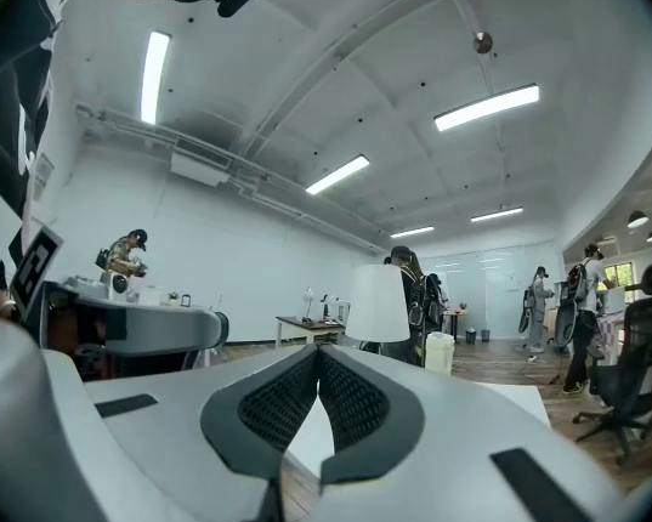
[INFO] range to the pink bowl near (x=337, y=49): no pink bowl in view
